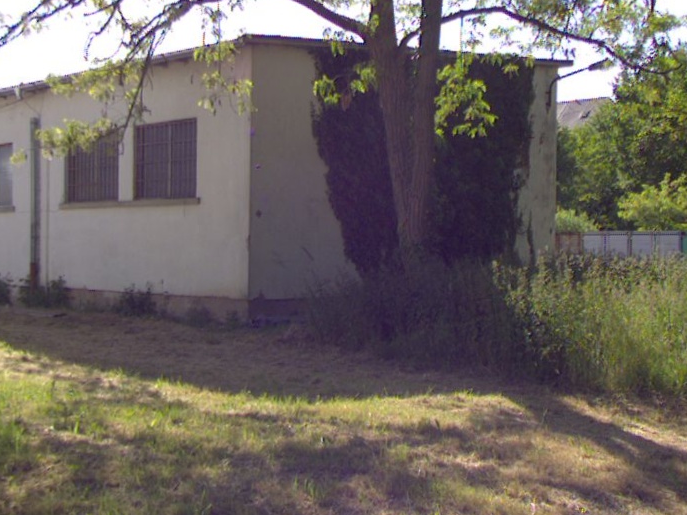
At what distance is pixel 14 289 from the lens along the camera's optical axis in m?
20.6

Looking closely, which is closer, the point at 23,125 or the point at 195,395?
the point at 195,395

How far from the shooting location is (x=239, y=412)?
25.8 ft

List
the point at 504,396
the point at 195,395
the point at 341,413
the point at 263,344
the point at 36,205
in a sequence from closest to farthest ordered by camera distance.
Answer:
the point at 341,413 → the point at 195,395 → the point at 504,396 → the point at 263,344 → the point at 36,205

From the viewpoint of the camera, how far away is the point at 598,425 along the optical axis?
8700mm

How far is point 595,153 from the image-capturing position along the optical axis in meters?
77.0

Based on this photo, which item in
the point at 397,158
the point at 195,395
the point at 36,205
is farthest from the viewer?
the point at 36,205

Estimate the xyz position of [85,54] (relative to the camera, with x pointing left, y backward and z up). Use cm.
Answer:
(397, -1500, 300)

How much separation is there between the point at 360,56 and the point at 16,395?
424 inches

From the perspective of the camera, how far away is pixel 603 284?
11.9 m

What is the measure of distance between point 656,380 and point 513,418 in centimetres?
279

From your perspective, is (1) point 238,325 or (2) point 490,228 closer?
(1) point 238,325

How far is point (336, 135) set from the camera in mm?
17267

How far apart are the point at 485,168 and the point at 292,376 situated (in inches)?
432

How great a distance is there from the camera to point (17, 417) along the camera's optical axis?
7.12 meters

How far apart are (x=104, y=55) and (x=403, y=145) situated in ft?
15.5

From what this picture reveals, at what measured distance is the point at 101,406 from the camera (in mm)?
8213

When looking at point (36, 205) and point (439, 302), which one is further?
point (36, 205)

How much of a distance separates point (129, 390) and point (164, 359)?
3136mm

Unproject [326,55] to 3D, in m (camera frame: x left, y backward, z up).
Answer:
(0.32, -17.05, 3.33)

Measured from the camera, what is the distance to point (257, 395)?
9287 millimetres

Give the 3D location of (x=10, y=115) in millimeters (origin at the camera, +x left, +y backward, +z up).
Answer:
(7080, -20575, 2900)

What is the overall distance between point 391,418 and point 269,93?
364 inches
